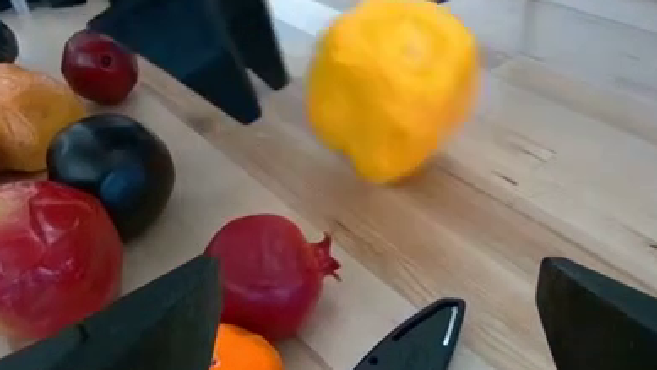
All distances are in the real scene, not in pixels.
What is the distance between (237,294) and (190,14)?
0.381 ft

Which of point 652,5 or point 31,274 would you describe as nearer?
point 31,274

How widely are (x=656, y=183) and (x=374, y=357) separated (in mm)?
178

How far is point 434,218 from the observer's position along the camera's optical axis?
0.260 meters

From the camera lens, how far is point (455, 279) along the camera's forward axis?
231 millimetres

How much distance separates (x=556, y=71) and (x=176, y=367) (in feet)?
1.117

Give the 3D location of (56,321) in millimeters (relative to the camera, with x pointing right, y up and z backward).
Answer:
(-98, -49, -196)

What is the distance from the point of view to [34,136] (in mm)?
281

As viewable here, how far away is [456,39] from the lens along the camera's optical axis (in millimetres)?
236

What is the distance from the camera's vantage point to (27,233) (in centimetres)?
18.9

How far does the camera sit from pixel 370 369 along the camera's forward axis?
18.7cm

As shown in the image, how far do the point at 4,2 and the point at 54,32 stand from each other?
84 millimetres

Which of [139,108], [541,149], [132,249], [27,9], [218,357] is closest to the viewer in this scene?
[218,357]

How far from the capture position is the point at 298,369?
203 mm

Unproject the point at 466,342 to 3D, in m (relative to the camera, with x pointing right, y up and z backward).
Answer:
(0.052, -0.060, -0.208)

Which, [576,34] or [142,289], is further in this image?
[576,34]

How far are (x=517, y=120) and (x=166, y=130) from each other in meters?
0.207

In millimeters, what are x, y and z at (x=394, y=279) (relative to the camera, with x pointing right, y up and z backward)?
(28, -40, -233)

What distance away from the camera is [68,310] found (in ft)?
0.644

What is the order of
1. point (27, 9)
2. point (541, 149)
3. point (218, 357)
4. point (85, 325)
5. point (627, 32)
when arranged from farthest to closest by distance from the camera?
1. point (27, 9)
2. point (627, 32)
3. point (541, 149)
4. point (218, 357)
5. point (85, 325)

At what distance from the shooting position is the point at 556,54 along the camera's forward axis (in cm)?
37.7

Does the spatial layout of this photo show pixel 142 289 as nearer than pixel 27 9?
Yes

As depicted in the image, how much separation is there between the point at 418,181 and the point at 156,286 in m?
0.206
